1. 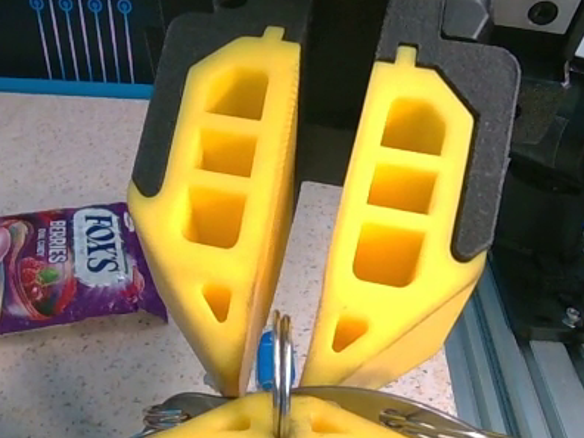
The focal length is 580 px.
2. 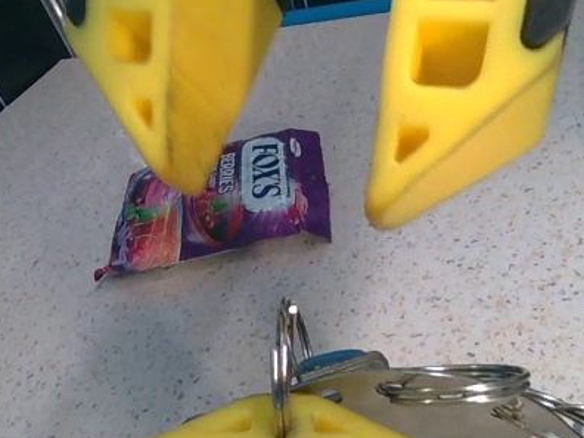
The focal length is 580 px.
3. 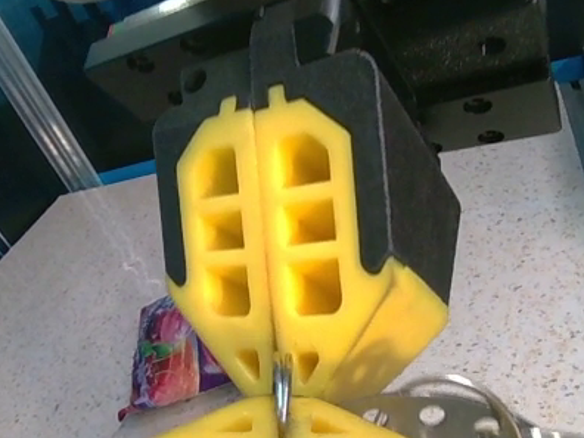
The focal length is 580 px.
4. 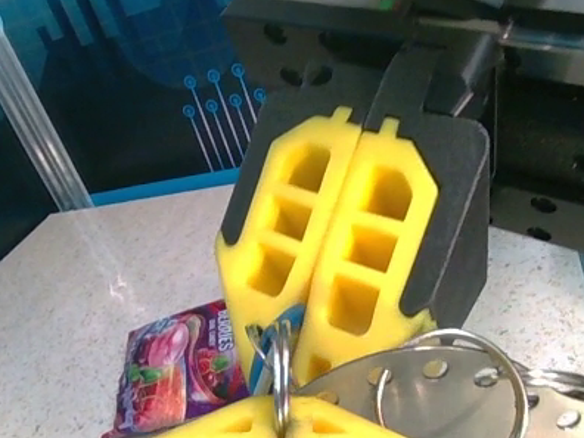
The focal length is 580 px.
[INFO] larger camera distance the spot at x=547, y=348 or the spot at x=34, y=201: The spot at x=34, y=201
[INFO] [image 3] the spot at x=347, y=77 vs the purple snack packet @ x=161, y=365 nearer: The spot at x=347, y=77
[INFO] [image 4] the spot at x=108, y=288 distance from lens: 62.1 cm
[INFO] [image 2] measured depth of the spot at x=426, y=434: 10.7 cm
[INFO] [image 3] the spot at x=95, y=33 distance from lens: 77.2 cm
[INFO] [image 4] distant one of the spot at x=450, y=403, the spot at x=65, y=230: The spot at x=65, y=230
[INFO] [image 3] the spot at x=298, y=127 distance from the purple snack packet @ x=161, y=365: 34.3 cm
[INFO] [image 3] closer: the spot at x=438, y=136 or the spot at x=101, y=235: The spot at x=438, y=136
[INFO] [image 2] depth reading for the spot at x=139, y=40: 11.1 cm
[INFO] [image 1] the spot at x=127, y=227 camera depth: 41.7 cm
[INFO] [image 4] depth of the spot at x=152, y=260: 64.4 cm
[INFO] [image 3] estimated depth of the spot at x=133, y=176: 86.7 cm
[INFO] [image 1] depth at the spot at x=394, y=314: 9.3 cm
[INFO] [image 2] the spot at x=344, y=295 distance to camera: 33.9 cm
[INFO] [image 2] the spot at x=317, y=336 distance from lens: 32.1 cm
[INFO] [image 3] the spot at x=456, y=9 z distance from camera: 12.0 cm
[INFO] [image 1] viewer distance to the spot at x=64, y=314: 34.4 cm
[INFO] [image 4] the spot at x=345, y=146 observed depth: 12.1 cm
